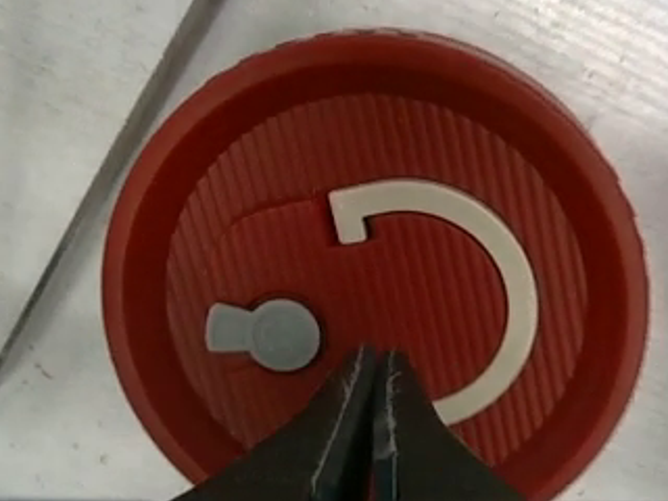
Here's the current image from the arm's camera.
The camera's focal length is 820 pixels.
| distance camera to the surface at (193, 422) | 18.6 centimetres. |
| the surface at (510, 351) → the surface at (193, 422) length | 7.3 centimetres. |
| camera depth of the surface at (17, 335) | 25.4 centimetres. |
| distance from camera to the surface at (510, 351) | 16.9 centimetres. |
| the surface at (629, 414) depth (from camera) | 23.6 centimetres. |
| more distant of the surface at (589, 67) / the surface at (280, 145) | The surface at (589, 67). |
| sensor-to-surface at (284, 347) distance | 17.5 centimetres. |
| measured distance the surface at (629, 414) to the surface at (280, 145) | 13.9 centimetres. |
